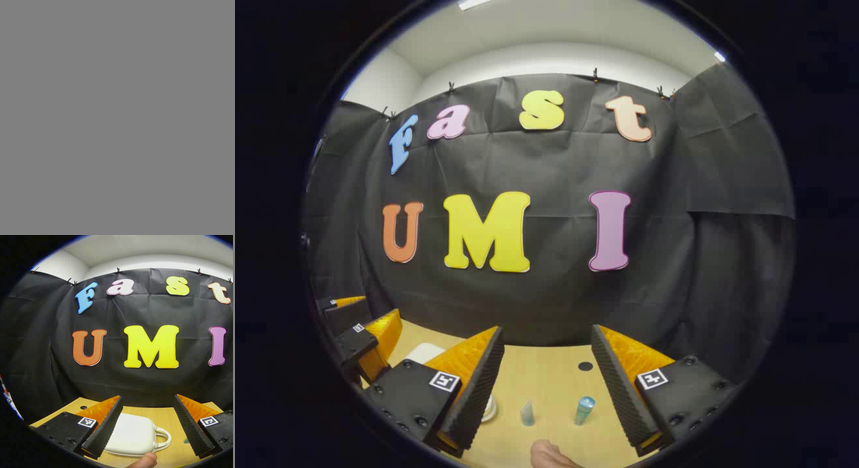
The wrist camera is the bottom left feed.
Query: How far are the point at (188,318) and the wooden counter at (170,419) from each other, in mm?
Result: 652 millimeters.
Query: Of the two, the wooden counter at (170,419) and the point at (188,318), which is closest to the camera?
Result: The wooden counter at (170,419).
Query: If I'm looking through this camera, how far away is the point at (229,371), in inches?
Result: 13.5 inches.
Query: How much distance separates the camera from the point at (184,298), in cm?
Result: 45.2 centimeters.
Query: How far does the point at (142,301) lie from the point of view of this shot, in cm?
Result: 53.9 centimeters.
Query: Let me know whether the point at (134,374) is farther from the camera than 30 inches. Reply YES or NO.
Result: NO.
